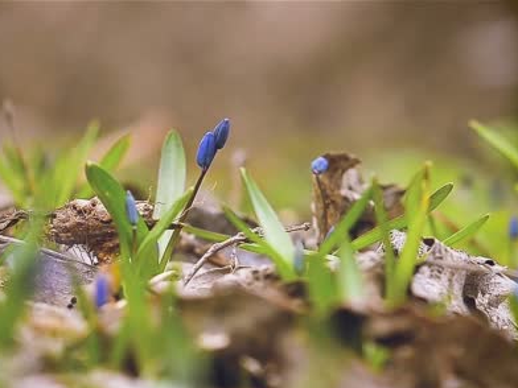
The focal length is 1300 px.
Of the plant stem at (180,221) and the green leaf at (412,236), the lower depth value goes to the green leaf.
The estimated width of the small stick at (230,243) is 2 millimeters.
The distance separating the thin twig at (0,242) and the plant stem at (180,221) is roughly 60 millimeters.
